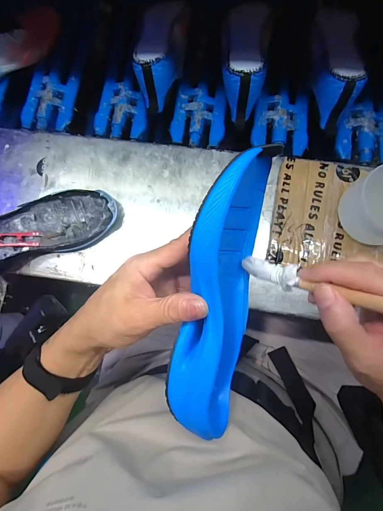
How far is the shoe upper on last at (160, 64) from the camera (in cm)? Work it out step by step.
Edge pixels: (164, 2), (151, 113)
Physical span ≈ 18.6 cm
Span in the image = √((164 − 151)² + (113 − 2)²) = 112 px
Focal length ≈ 290 px
Distance from the camera = focal length × physical span / span in the image = 290 × 18.6 / 112 = 48.2 cm
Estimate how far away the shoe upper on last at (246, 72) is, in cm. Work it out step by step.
Edge pixels: (247, 3), (239, 127)
Physical span ≈ 20.0 cm
Span in the image = √((247 − 239)² + (127 − 3)²) = 124 px
Distance from the camera = focal length × physical span / span in the image = 290 × 20.0 / 124 = 46.8 cm
